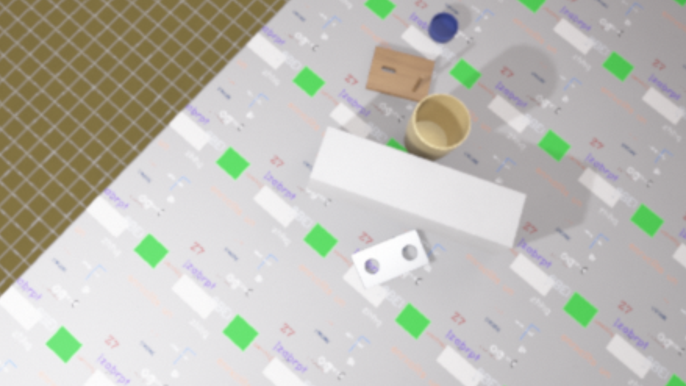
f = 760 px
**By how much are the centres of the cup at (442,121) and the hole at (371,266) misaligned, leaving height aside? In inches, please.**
7.2

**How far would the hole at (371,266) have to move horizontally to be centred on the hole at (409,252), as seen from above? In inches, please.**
2.0

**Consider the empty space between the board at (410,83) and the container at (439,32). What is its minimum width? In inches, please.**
1.2

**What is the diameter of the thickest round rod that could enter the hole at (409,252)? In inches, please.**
0.9

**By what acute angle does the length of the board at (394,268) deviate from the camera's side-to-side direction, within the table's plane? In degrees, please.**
23

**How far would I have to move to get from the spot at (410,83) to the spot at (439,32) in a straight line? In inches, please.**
3.6

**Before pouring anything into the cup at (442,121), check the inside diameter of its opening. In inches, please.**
2.6

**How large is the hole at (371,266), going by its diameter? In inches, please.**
0.9

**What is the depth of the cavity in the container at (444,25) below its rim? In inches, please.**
0.6

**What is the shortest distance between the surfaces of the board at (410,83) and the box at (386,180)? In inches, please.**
3.5

